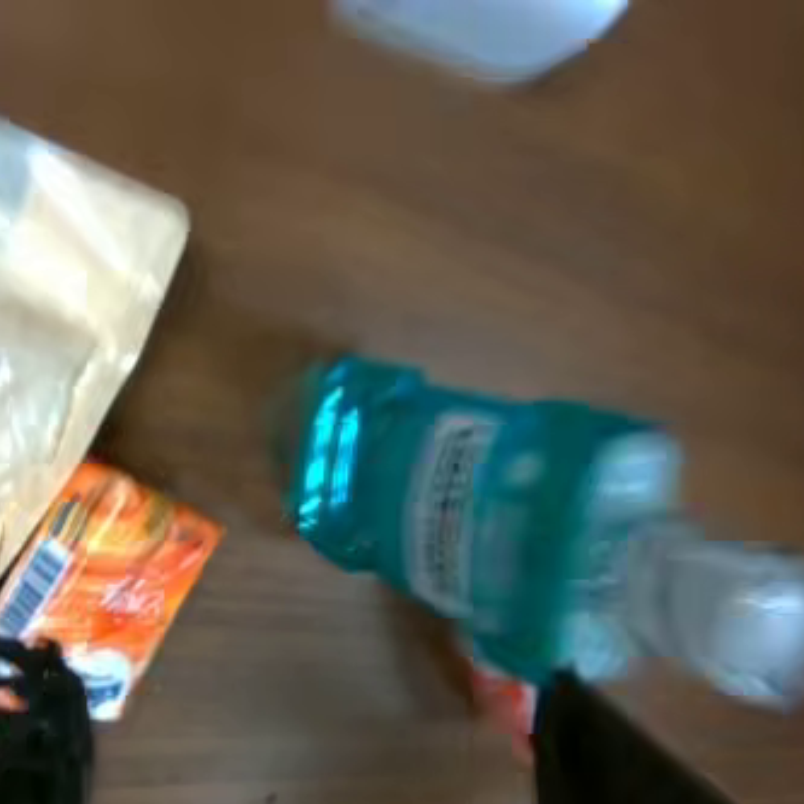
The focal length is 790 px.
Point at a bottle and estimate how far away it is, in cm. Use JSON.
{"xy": [476, 496], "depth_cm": 20.1}
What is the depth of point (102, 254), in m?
0.209
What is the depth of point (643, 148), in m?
0.337
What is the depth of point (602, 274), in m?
0.340
